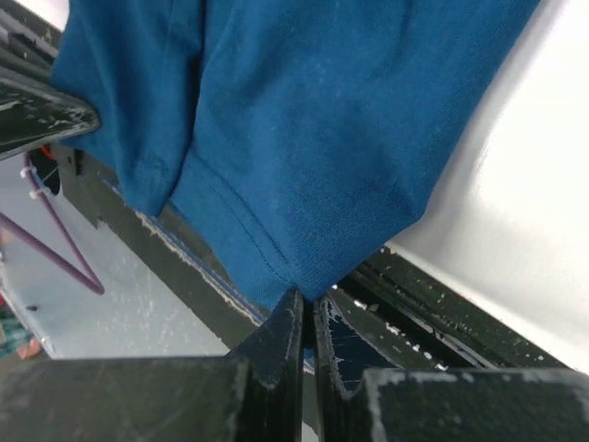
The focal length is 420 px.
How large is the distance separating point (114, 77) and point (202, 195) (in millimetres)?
74

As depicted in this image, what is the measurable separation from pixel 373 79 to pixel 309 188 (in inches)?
1.78

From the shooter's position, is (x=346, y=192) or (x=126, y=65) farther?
(x=126, y=65)

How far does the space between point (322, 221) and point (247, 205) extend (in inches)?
2.11

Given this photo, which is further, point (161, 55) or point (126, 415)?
point (161, 55)

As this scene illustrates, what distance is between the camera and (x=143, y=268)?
1.167ft

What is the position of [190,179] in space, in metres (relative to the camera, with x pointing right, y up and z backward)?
(-0.054, 0.022, -0.221)

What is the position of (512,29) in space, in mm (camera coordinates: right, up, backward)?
(62, 55, -115)

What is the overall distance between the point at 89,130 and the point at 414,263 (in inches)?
7.44

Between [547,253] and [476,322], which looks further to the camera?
[476,322]

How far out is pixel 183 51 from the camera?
0.199 m

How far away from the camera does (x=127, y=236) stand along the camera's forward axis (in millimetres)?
352

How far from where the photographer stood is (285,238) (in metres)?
0.161

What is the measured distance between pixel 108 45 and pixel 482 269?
20.2 cm

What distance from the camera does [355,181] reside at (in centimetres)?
15.2

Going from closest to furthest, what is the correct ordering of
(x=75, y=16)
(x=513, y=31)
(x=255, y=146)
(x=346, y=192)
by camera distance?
(x=513, y=31) → (x=346, y=192) → (x=255, y=146) → (x=75, y=16)

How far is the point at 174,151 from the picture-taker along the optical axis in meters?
0.218

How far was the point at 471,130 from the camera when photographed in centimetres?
13.5

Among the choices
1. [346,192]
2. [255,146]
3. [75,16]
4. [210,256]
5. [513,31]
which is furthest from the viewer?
[210,256]

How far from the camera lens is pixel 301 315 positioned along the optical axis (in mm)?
118

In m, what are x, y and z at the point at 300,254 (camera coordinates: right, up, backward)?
(0.003, -0.013, -0.155)

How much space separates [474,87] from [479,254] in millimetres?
59

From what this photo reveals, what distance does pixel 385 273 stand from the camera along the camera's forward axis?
183 millimetres
